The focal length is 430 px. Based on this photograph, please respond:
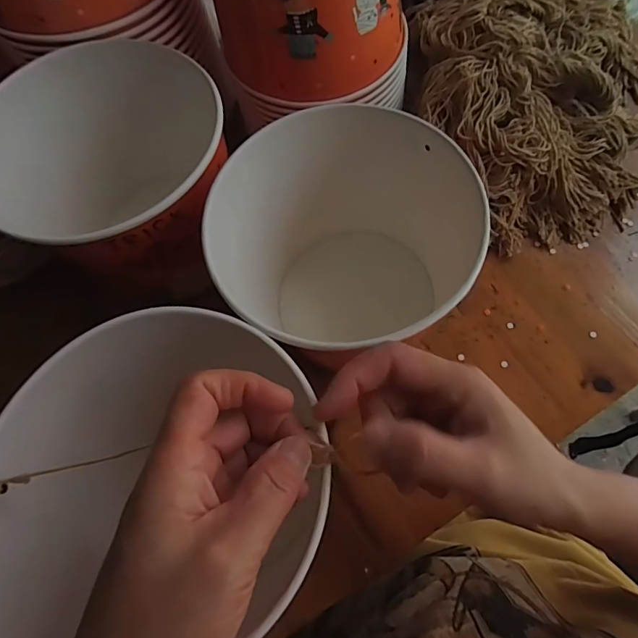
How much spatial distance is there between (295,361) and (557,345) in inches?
9.23

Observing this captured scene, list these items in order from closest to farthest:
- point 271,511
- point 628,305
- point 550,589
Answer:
point 271,511 < point 550,589 < point 628,305

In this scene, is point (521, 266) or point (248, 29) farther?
point (521, 266)

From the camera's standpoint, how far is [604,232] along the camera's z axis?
14.28 inches

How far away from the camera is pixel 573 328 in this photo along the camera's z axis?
13.36 inches

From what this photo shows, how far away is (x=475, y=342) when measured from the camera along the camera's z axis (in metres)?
0.347

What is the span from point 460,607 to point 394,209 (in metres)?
0.294

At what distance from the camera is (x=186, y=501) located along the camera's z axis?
0.163m

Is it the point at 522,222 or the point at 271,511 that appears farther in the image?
the point at 522,222

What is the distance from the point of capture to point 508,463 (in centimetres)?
18.2

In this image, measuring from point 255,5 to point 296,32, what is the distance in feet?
0.100

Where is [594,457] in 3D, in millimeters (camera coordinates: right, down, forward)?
(621, 309, 920)

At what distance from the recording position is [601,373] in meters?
0.323

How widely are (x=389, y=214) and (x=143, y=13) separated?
234 mm

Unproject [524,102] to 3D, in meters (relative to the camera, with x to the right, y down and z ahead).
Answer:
(0.174, -0.182, 0.340)

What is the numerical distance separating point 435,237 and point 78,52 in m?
0.294

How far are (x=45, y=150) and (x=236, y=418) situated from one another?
250mm

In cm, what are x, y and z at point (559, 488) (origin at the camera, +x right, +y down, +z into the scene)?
(11.2, 7.8, 19.3)

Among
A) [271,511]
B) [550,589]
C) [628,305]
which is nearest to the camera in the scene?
[271,511]

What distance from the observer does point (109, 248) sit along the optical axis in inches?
11.15

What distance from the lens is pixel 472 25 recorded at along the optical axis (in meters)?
0.362

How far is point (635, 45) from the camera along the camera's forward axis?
1.370ft

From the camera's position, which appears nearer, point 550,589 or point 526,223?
point 550,589
